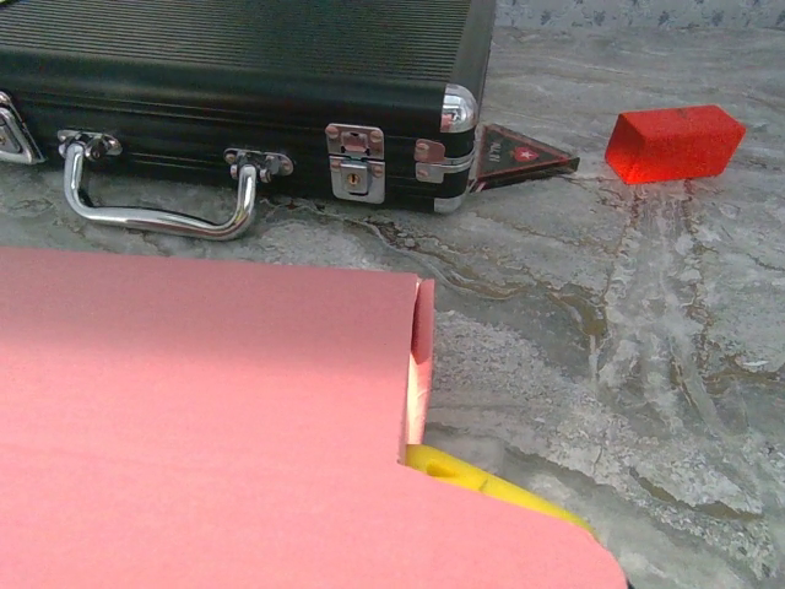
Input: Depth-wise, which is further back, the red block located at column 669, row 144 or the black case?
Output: The red block is farther.
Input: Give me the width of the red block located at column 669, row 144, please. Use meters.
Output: It measures about 0.039m.
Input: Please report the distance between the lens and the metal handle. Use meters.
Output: I'd say 0.243m.
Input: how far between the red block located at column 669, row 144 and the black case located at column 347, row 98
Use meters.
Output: The distance is about 0.173m.
